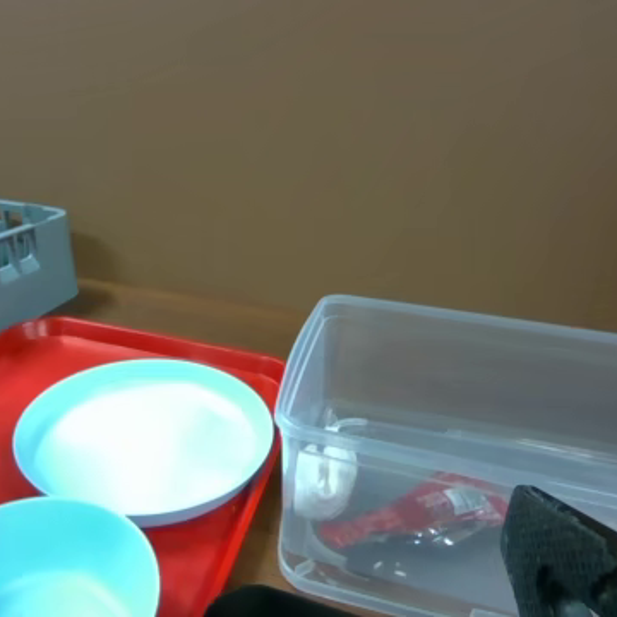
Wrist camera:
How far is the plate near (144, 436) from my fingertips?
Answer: 33.4 cm.
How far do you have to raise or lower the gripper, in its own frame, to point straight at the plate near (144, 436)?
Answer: 18.9 cm down.
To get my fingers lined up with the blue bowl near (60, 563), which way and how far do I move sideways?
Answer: 9.4 cm left.
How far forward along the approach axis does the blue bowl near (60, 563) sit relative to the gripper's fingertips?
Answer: 13.8 cm.
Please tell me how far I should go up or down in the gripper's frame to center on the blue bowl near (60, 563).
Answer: 17.5 cm down.
